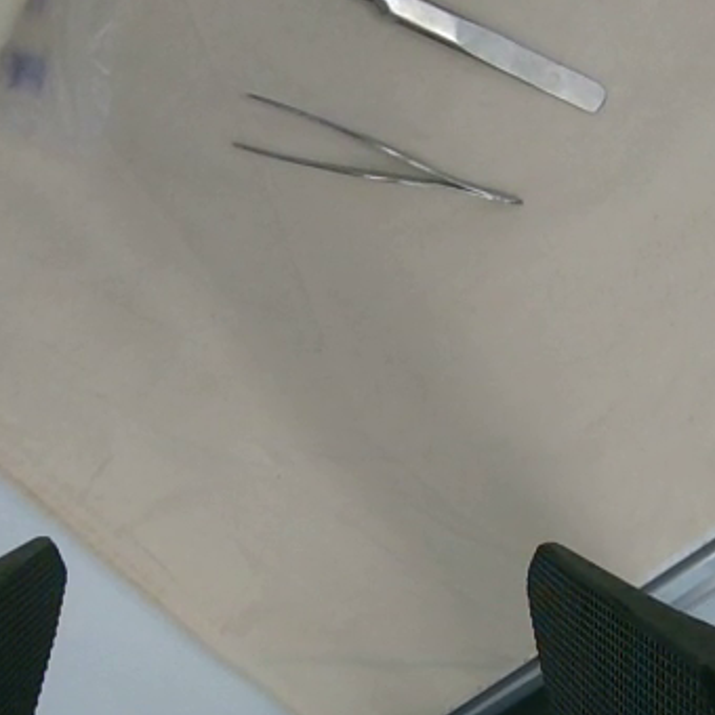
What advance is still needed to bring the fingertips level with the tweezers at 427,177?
Around 6.9 in forward.
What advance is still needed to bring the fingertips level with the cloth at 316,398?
Around 5.4 in forward.
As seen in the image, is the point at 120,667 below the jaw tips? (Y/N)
Y.
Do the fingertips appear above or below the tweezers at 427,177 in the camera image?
The fingertips appear below the tweezers at 427,177 in the camera image.
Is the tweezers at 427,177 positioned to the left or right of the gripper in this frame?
That's right.
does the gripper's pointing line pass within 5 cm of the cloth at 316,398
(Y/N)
N
